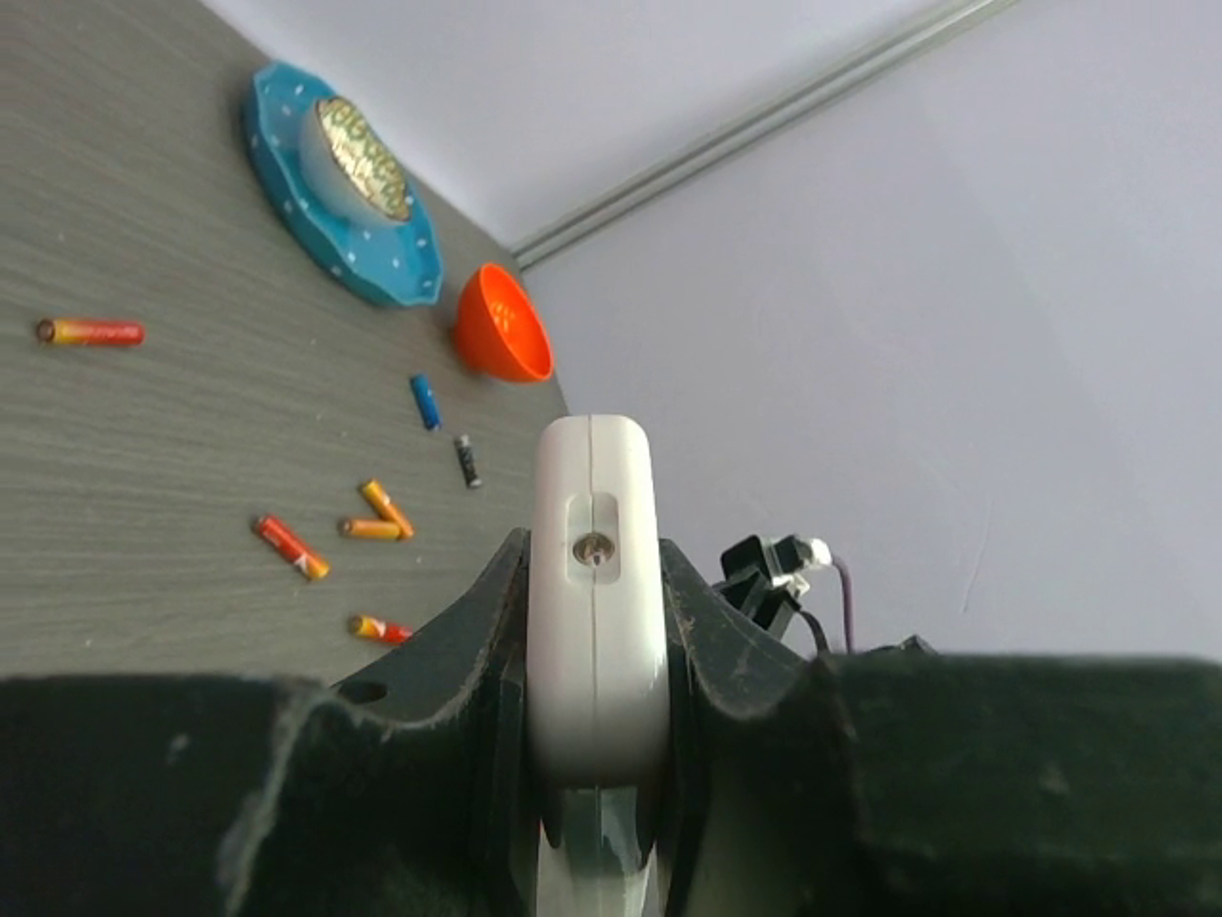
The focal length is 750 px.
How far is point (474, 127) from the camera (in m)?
0.762
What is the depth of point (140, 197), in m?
0.383
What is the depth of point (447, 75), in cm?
69.1
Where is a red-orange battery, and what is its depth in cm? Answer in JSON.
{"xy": [270, 526], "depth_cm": 36.0}
